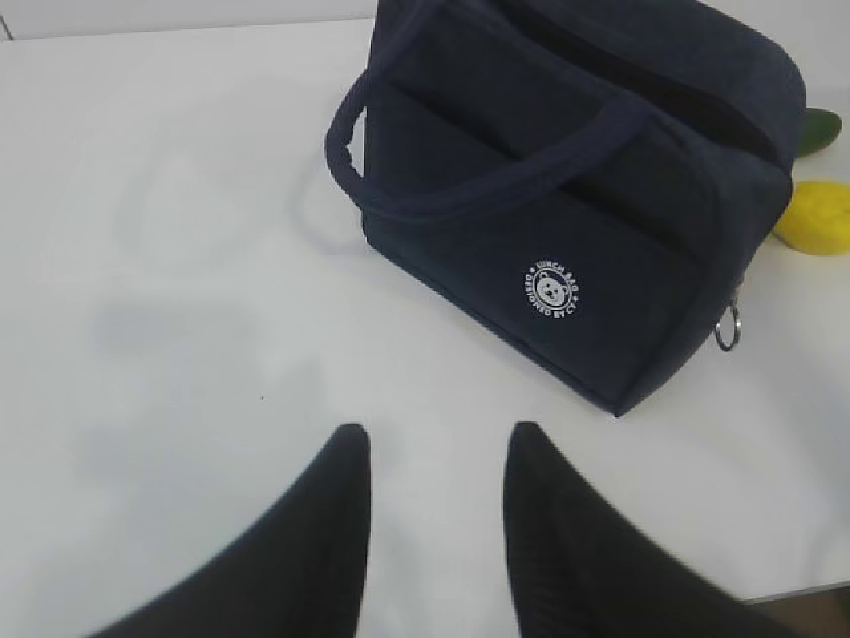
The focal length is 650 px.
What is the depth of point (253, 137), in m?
0.561
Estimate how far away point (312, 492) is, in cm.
9.2
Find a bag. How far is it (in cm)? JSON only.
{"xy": [577, 162], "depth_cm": 30.2}
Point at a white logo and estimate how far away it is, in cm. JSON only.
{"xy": [550, 286], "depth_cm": 38.6}
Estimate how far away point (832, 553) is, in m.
0.372
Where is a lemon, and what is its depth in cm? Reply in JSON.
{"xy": [813, 226], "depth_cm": 49.9}
